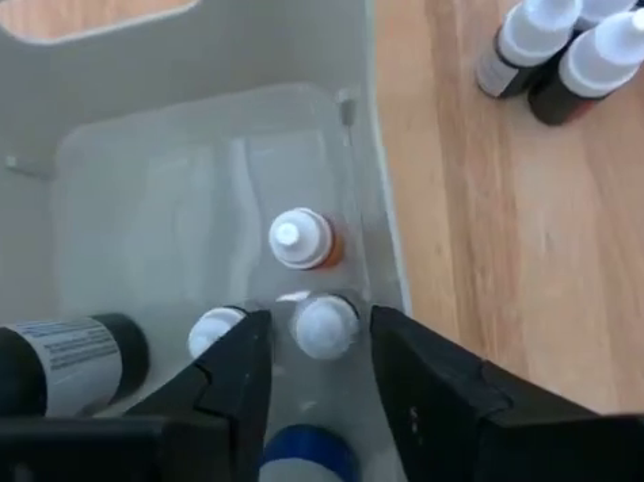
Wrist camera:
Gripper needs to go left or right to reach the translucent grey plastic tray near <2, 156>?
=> Left.
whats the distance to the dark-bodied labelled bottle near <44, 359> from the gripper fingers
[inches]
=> 2.8 inches.
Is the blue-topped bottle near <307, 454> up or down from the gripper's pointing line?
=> Down.
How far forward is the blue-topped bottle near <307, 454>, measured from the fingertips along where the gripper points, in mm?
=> 7 millimetres.
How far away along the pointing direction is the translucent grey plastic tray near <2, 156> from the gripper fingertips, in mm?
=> 60 millimetres.
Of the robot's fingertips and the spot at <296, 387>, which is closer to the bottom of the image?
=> The spot at <296, 387>.
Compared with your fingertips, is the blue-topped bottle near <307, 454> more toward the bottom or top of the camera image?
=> Bottom.
